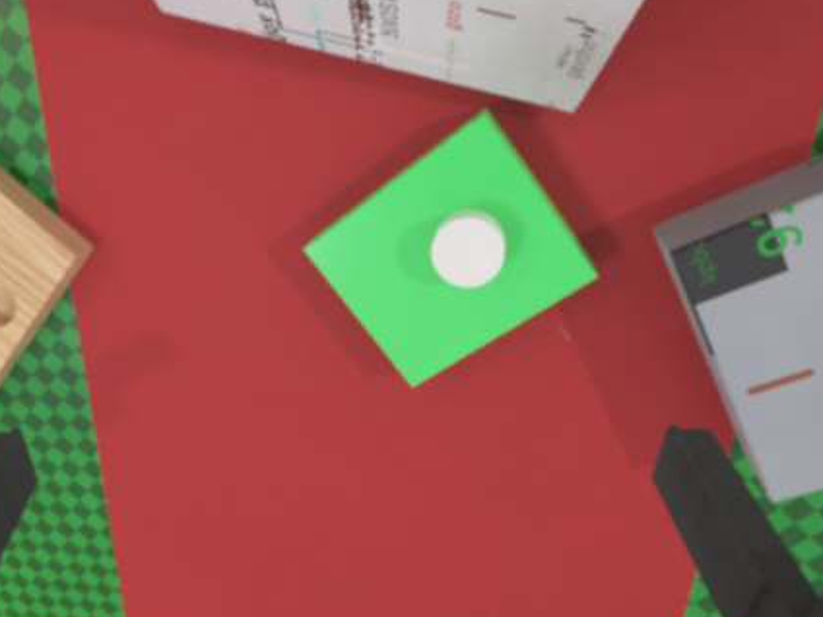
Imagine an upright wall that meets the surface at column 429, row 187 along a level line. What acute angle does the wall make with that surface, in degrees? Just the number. 90
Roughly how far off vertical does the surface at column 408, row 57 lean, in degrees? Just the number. 29
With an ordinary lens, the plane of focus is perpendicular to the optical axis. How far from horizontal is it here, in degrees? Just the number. 23
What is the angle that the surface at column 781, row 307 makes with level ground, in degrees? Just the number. 0
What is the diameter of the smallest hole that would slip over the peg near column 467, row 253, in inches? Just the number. 0.8
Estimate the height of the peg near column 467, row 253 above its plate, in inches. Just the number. 0.4
